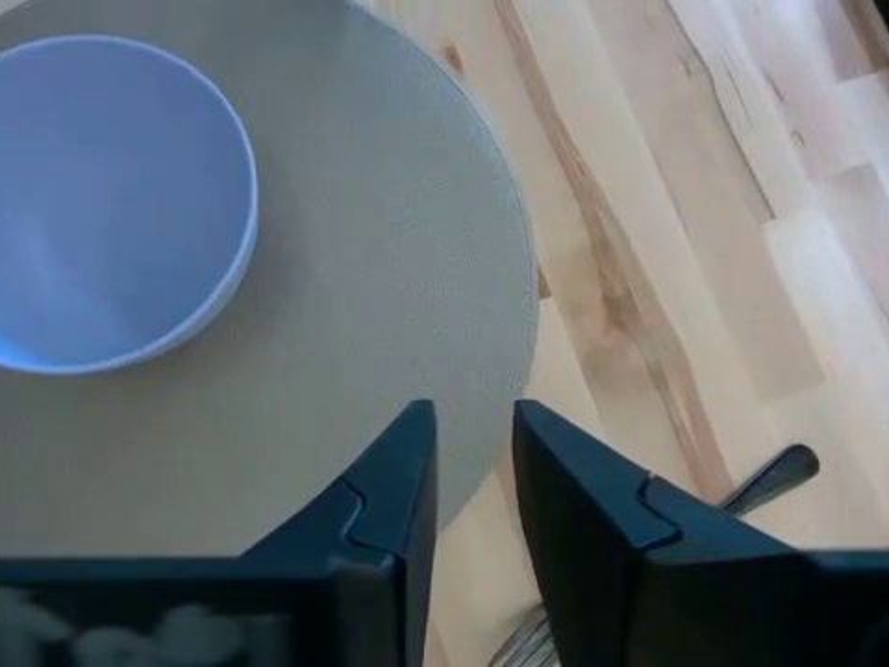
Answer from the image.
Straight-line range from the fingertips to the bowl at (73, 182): 29.0 cm.
